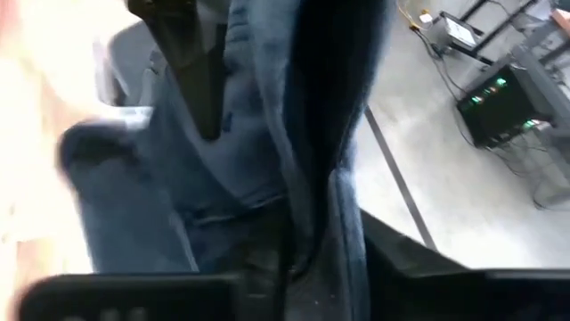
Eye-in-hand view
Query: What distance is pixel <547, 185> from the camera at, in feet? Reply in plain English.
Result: From the lens, pixel <547, 185> is about 7.7 ft away.
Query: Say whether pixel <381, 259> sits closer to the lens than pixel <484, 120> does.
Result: Yep.
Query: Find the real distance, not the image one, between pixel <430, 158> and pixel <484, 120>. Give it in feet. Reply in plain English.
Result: Pixel <430, 158> and pixel <484, 120> sit about 2.2 ft from each other.
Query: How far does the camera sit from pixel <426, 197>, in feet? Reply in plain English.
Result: In this image, the depth of pixel <426, 197> is roughly 6.1 ft.
